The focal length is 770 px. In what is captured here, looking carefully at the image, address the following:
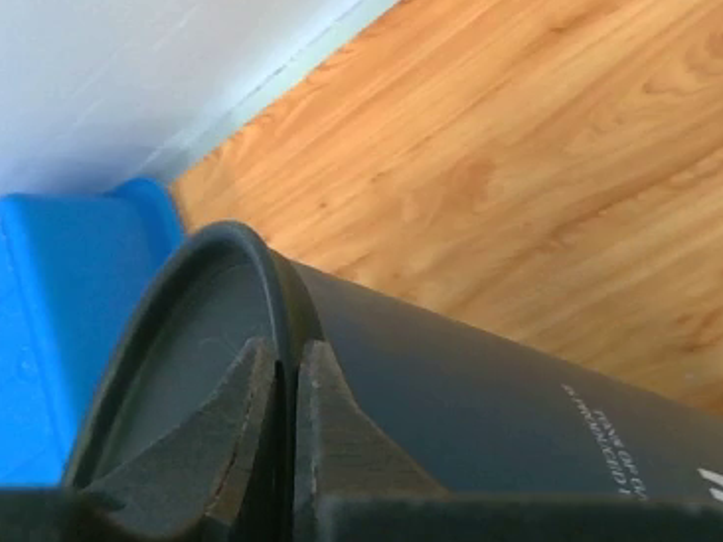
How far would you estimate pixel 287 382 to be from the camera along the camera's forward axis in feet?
0.439

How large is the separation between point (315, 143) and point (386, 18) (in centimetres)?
9.7

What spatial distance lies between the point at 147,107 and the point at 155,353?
0.360 m

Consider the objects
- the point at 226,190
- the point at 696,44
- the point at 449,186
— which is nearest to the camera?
the point at 696,44

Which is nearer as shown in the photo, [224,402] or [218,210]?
[224,402]

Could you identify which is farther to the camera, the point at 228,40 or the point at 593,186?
the point at 228,40

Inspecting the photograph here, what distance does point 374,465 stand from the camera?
8.7cm

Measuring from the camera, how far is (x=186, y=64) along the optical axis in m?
0.528

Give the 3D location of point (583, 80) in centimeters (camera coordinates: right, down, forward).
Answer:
(12.7, -10.9, 44.4)

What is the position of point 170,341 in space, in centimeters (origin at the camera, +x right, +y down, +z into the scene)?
(-5.8, 2.1, 23.0)

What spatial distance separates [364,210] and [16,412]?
0.256m

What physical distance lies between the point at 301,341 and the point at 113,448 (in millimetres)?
121

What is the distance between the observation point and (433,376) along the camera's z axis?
0.170 m

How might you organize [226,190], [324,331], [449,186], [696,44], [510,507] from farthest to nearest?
[226,190] > [449,186] > [696,44] > [324,331] > [510,507]

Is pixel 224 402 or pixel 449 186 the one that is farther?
pixel 449 186

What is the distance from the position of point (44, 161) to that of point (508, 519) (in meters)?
0.583

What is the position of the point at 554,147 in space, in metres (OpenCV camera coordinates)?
(0.111, -0.071, 0.448)

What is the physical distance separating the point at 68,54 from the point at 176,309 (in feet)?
1.043

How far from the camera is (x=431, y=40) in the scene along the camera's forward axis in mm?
499

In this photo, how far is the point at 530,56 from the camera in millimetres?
463

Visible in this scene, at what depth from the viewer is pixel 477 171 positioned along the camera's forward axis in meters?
0.471

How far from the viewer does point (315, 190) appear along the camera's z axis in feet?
1.745

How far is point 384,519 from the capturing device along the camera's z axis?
33 mm
